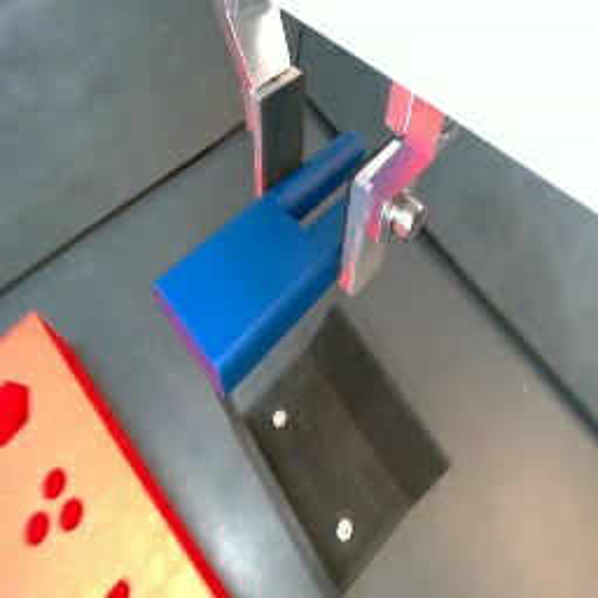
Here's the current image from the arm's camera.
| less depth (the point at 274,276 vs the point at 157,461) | the point at 274,276 |
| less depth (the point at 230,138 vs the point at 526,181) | the point at 526,181 |
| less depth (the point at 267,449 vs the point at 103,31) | the point at 267,449 |
